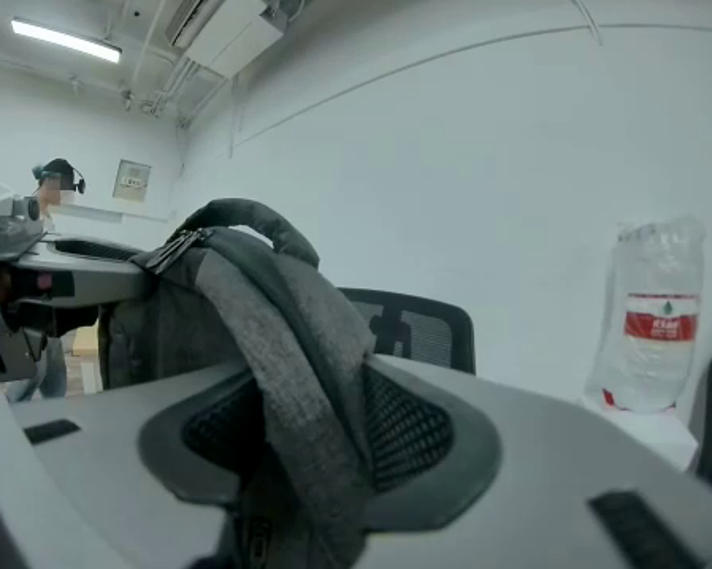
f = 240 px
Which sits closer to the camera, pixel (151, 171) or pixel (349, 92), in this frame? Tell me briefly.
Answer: Depth-wise, of pixel (151, 171) and pixel (349, 92), the nearer is pixel (349, 92).
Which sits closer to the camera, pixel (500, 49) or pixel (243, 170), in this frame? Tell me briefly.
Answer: Depth-wise, of pixel (500, 49) and pixel (243, 170), the nearer is pixel (500, 49).
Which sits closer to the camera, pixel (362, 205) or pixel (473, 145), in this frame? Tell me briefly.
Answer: Depth-wise, of pixel (362, 205) and pixel (473, 145), the nearer is pixel (473, 145).
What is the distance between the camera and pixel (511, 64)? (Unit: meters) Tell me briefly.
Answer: In camera coordinates, pixel (511, 64) has a depth of 0.589 m.
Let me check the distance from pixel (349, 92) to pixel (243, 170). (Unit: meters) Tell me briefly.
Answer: A straight line from pixel (349, 92) to pixel (243, 170) would be 1.010 m long.
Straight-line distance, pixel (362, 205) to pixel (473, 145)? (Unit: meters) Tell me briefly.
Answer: Pixel (362, 205) and pixel (473, 145) are 0.493 m apart.
